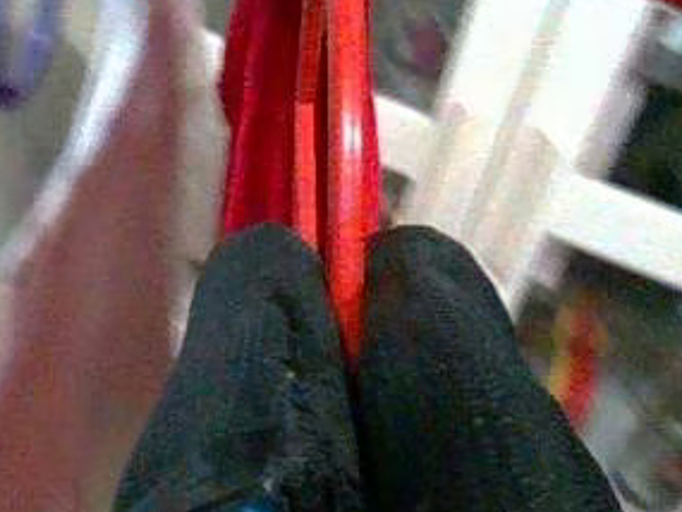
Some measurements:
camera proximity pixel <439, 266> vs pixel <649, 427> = pixel <439, 266>
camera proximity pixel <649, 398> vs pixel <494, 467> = pixel <494, 467>
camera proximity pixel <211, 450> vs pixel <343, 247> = pixel <211, 450>
